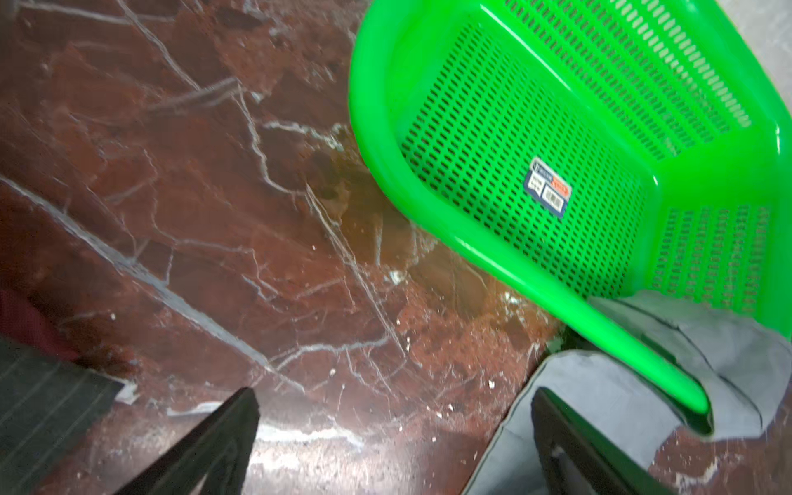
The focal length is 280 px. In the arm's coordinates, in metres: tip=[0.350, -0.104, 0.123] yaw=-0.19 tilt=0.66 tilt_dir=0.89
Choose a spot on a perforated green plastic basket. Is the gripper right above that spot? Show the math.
Perforated green plastic basket: at (573, 133)
Where the gripper would land: (337, 338)
Offset right in the picture ≈ 0.240 m
Offset up in the picture ≈ 0.181 m
Picture right, in the arm's axes = (cos(yaw), sin(yaw)) = (cos(-0.19), sin(-0.19)) = (0.982, -0.189)
Picture up, in the arm's axes = (-sin(yaw), cos(yaw)) = (0.189, 0.982)
Move = offset right × picture right + offset up × picture up = 0.240 × (0.982, -0.189) + 0.181 × (0.189, 0.982) = (0.270, 0.132) m
Target = tip + move = (0.350, -0.104) + (0.270, 0.132) = (0.620, 0.028) m
Length of the move = √(0.270² + 0.132²) = 0.301 m
Lined up (within 0.02 m)? 0.301 ≥ 0.02, so no
